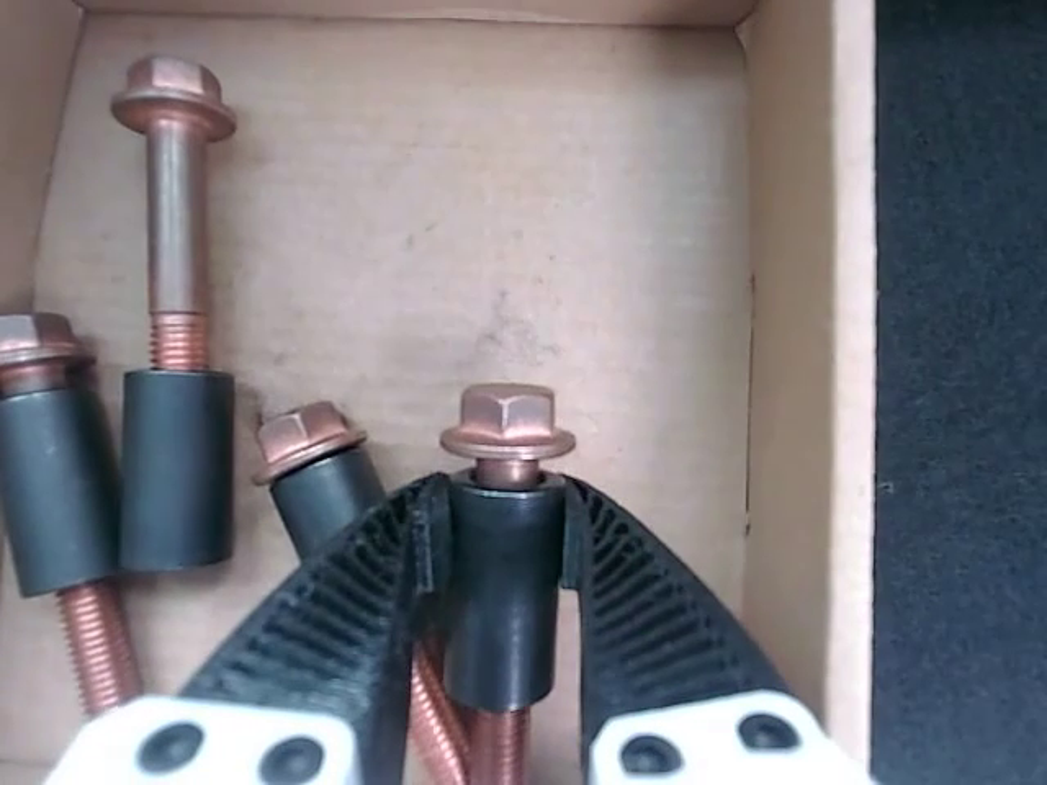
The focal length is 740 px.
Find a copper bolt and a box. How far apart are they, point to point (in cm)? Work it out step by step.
Copper bolt: pixel (172, 105), depth ≈ 14.4 cm
Box: pixel (606, 203), depth ≈ 15.6 cm
Difference in the image plane ≈ 8.7 cm
Depth difference = 15.6 - 14.4 = 1.2 cm
Distance = sqrt(difference in the image plane^2 + depth difference^2) = sqrt(8.7^2 + 1.2^2) = 8.8 cm
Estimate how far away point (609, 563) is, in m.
0.11
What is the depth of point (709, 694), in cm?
8.6
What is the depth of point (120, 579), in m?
0.16
